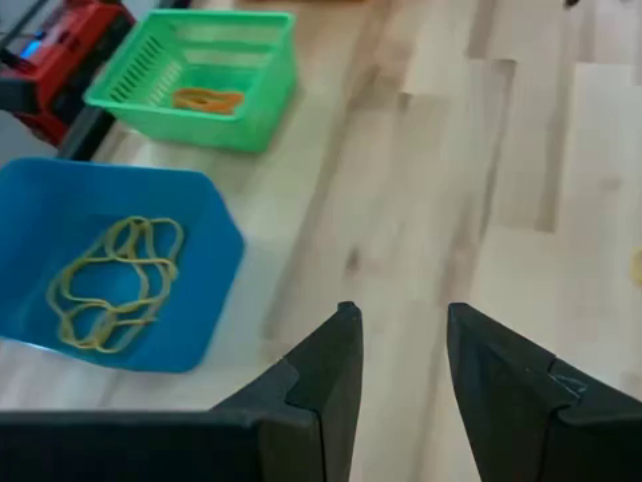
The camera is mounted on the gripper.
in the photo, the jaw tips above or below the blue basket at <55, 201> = below
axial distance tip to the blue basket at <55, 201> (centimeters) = 24.0
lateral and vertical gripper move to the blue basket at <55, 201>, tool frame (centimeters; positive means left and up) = [26.2, -3.0]
